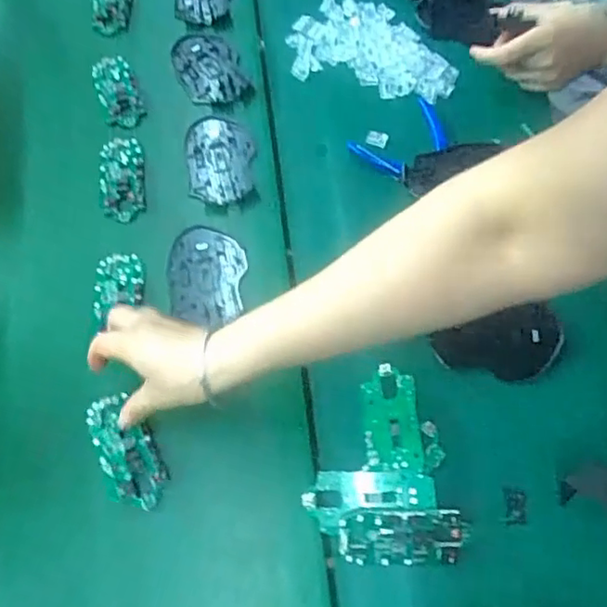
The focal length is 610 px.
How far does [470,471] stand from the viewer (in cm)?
49.7

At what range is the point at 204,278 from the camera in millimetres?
577

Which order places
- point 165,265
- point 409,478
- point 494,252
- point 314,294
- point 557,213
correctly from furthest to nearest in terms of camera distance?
point 165,265, point 409,478, point 314,294, point 494,252, point 557,213

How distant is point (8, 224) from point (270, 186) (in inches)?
10.58

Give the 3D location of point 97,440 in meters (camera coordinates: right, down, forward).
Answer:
(-0.172, 0.114, 0.511)

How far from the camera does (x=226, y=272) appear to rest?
0.576m

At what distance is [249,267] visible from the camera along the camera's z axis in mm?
579

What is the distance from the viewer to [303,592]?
1.582ft

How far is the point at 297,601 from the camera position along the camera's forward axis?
479mm

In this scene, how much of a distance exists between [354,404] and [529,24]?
0.418m

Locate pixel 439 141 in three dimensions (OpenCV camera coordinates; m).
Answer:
(0.142, -0.169, 0.639)

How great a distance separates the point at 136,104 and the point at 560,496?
56.6 centimetres

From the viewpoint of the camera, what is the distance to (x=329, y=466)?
486mm

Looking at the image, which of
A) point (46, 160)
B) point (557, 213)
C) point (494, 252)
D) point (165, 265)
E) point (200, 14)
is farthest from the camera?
point (200, 14)

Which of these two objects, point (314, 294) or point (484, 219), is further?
point (314, 294)

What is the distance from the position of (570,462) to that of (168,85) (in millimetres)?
554

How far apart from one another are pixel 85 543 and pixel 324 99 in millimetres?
506

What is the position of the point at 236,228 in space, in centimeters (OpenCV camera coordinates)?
(-6.6, -7.3, 60.1)

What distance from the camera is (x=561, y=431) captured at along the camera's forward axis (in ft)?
1.674

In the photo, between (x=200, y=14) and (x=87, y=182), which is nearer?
(x=87, y=182)

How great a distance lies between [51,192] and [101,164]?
58mm

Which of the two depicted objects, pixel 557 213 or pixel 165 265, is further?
pixel 165 265

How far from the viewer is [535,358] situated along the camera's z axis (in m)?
0.533
